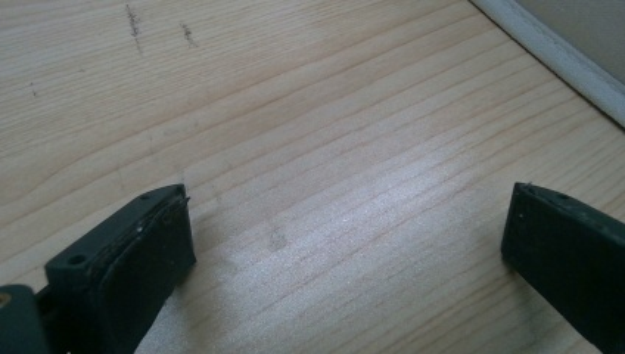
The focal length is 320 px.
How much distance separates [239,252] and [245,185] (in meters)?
0.023

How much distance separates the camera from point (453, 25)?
14.2 cm

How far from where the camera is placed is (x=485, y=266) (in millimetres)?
97

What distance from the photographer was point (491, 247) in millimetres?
100

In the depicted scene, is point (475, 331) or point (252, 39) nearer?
point (475, 331)

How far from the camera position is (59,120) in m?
0.118

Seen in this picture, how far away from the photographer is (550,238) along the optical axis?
0.235 feet

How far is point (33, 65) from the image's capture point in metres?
0.130

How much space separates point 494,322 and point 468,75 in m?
0.092

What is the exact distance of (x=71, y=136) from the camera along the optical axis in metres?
0.115

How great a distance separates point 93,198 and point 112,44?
2.79 inches

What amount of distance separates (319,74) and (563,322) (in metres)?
0.114

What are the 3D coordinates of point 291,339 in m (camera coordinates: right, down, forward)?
(-0.006, 0.045, 0.088)

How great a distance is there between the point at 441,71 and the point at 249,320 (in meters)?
0.117

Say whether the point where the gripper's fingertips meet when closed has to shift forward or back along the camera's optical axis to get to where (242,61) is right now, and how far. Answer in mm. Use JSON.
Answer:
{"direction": "forward", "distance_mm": 19}

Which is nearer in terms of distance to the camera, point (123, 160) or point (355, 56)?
point (123, 160)

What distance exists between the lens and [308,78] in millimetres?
127

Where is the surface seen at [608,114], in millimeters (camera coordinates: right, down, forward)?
(114, -24, 121)

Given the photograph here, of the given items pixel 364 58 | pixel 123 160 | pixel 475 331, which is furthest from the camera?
pixel 364 58

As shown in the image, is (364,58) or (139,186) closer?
(139,186)

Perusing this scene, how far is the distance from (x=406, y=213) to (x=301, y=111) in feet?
0.174

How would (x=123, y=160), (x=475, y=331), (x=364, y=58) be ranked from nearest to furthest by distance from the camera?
(x=475, y=331), (x=123, y=160), (x=364, y=58)

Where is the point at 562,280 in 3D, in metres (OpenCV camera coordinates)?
(0.055, 0.023, 0.070)

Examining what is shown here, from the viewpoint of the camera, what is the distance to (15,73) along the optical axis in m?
0.128

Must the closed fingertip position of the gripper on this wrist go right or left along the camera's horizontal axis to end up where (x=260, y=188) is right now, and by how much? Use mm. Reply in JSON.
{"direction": "left", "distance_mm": 28}

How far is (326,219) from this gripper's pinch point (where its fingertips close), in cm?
1.3

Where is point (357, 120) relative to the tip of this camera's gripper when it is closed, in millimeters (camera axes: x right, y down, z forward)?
(7, -28, 7)
